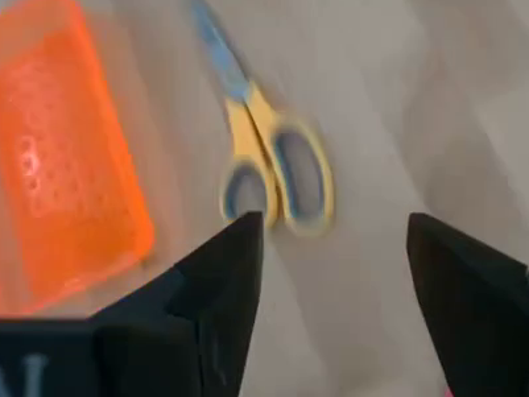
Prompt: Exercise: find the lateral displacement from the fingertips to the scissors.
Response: 30 mm to the left

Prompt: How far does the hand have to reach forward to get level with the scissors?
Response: around 170 mm

